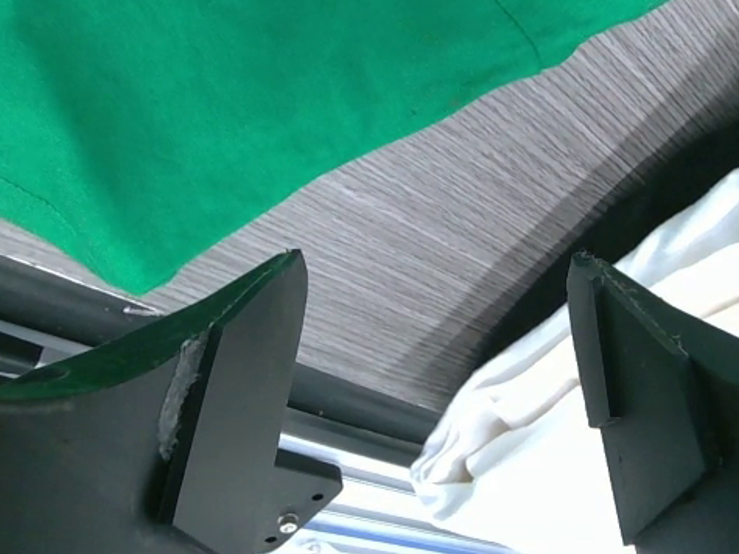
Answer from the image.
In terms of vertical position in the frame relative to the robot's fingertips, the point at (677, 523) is further down.
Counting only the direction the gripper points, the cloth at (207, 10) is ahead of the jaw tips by 6.1 centimeters.
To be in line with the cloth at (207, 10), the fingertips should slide 6.3 centimeters to the left.
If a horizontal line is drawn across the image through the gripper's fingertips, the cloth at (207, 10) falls above it.
